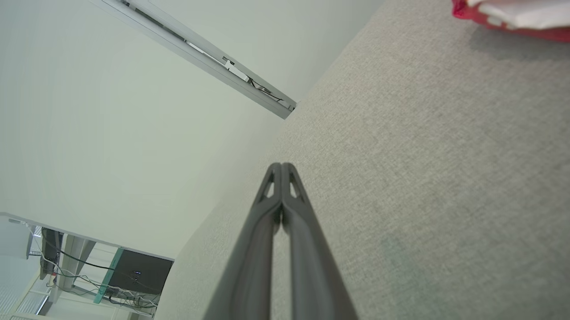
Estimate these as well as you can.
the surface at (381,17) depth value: 286 mm
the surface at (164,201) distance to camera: 879 mm
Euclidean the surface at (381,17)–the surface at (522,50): 203 mm
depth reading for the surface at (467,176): 122 mm
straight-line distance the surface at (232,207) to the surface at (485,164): 382 mm
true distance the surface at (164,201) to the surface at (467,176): 972 mm
